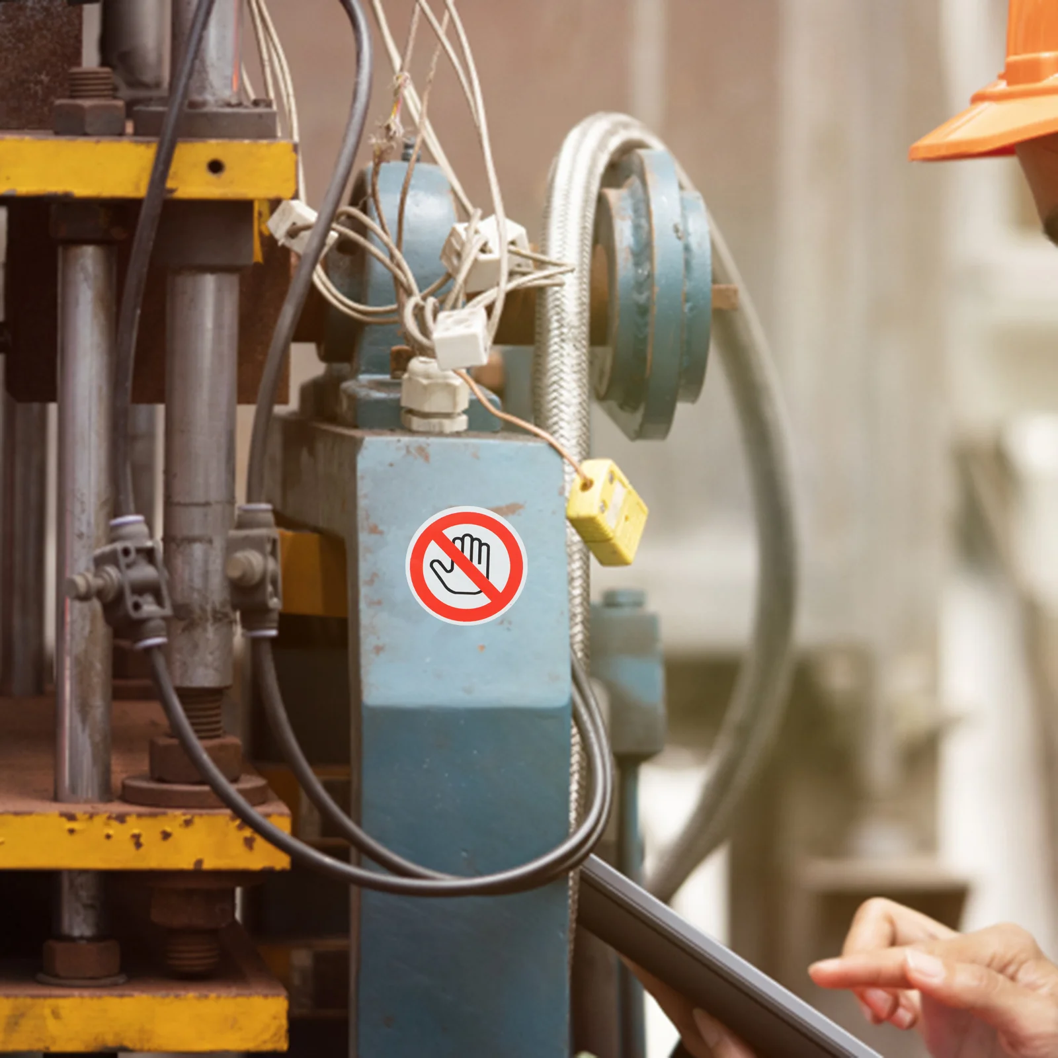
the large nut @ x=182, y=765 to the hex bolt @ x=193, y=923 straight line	2.2 inches
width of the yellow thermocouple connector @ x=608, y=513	1.0 inches
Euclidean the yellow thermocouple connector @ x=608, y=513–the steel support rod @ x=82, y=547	7.0 inches
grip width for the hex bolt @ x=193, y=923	1.1 inches
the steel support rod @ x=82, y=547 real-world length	9.1 inches
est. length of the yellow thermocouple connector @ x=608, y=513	1.5 inches
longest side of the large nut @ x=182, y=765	1.2 inches
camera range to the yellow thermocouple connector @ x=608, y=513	31.5 inches
